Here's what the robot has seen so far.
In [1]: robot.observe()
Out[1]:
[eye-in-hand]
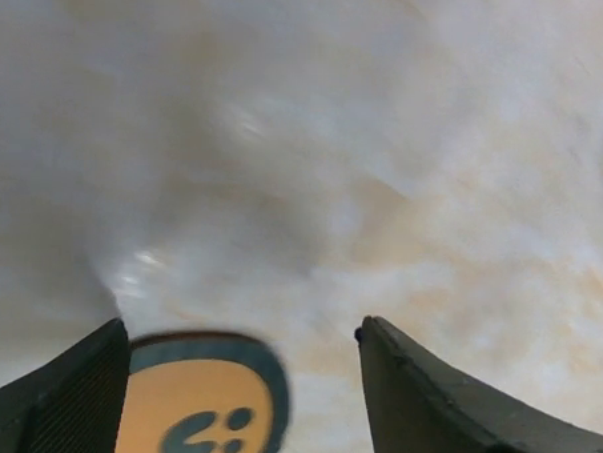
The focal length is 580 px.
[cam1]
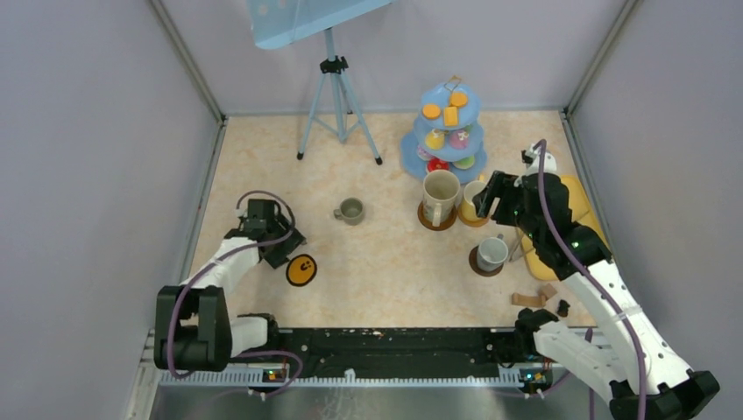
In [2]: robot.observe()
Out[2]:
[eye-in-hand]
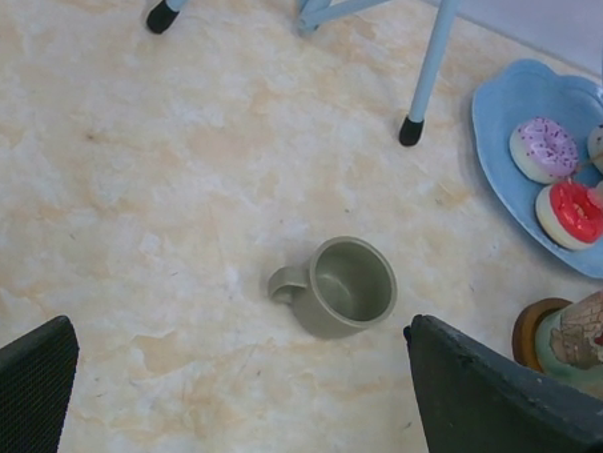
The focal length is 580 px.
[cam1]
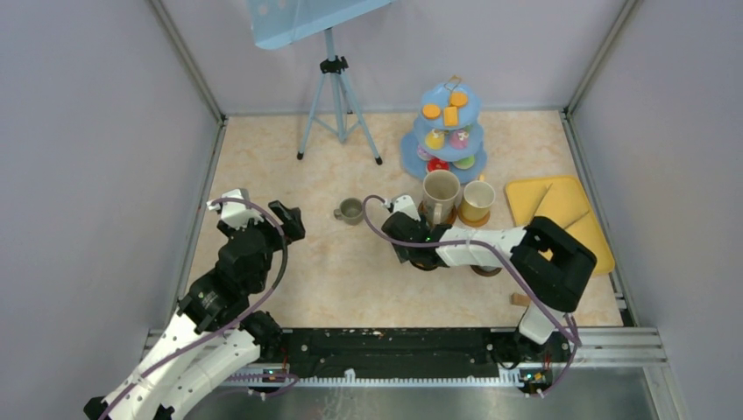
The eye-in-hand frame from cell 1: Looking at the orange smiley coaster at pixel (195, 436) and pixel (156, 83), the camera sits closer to pixel (156, 83).
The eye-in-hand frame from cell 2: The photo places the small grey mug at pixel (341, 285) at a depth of 0.443 meters.
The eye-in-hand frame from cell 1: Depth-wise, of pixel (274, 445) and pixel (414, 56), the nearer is pixel (414, 56).
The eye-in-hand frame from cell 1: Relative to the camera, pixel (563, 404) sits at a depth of 0.258 meters.
